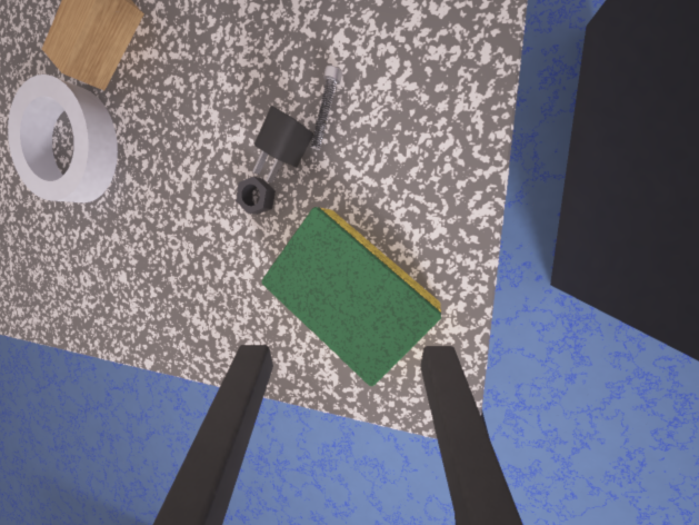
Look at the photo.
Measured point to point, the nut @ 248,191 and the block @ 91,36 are 18 centimetres apart.
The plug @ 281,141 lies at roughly 18 centimetres from the camera.
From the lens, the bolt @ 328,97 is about 20 centimetres away.
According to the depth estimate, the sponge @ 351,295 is 19 centimetres from the camera.
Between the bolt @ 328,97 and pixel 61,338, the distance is 41 centimetres.
